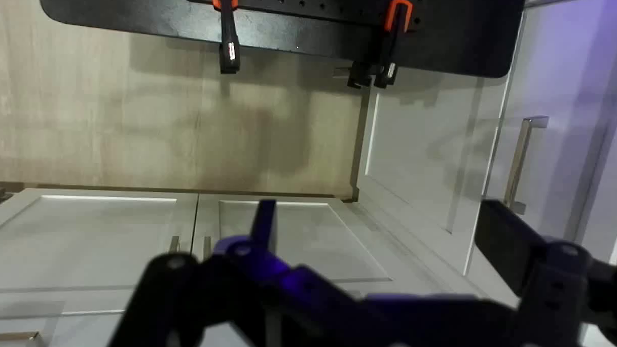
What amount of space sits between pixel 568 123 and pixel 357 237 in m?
0.534

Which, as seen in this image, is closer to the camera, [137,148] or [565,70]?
[565,70]

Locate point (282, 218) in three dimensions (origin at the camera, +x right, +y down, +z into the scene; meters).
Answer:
(-0.070, 0.121, 1.009)

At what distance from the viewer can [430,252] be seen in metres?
0.806

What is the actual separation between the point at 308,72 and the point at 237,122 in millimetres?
282

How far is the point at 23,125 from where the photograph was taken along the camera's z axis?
1031 mm

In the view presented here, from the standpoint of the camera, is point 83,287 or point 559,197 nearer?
point 559,197

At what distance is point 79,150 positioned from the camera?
1.083 meters

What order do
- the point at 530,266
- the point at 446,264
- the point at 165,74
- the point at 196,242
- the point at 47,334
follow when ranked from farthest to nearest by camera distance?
the point at 165,74
the point at 196,242
the point at 446,264
the point at 47,334
the point at 530,266

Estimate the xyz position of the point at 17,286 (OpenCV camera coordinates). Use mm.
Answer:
(-459, 178, 584)

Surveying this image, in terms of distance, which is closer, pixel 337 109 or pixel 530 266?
pixel 530 266

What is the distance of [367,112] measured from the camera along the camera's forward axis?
47.76 inches

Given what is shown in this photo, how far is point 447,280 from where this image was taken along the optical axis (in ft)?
2.420

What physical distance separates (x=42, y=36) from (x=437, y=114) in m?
1.038

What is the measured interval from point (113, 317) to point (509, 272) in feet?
1.859

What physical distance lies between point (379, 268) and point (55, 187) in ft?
3.142

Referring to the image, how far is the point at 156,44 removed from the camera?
3.514ft

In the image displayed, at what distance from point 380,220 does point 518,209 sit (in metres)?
0.504

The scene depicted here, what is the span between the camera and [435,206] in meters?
0.800

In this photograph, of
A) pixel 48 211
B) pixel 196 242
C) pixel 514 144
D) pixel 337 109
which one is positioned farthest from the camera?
pixel 337 109

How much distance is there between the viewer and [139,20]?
1.450 ft

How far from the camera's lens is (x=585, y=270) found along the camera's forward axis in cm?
10.6

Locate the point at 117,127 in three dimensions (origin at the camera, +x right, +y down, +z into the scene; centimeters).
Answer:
(-56.7, -13.5, 109.9)
